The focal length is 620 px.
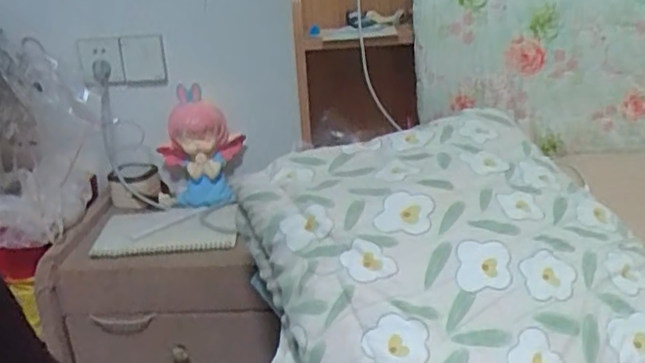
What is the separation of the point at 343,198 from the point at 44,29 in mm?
775

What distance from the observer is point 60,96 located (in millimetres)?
1163

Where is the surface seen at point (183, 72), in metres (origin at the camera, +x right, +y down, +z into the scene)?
(-0.278, -0.219, 1.246)

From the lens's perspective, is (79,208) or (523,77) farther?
(79,208)

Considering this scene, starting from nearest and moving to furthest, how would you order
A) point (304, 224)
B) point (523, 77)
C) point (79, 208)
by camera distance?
1. point (304, 224)
2. point (523, 77)
3. point (79, 208)

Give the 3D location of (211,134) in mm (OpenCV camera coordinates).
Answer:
(-212, -90, 1191)

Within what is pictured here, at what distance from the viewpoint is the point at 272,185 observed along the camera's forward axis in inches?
31.66

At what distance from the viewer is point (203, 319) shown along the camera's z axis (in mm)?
1035

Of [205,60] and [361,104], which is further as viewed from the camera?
[205,60]

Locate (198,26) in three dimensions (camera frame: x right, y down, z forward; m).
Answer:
(-0.241, -0.302, 1.216)

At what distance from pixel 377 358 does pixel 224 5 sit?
0.816m

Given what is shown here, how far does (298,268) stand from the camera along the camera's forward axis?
67.6cm

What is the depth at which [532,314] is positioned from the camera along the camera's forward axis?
627mm

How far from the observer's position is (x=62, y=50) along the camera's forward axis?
3.982 ft

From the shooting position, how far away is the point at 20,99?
41.22 inches

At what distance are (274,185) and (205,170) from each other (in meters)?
0.451

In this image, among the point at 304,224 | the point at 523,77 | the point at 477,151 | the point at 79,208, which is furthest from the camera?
the point at 79,208

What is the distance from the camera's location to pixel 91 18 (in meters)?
1.205

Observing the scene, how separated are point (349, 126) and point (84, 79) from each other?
0.539 metres

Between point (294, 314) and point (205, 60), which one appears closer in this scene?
point (294, 314)

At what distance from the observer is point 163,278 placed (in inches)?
41.08

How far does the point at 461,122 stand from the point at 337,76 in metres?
0.239

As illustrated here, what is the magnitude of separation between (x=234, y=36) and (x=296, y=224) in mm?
585
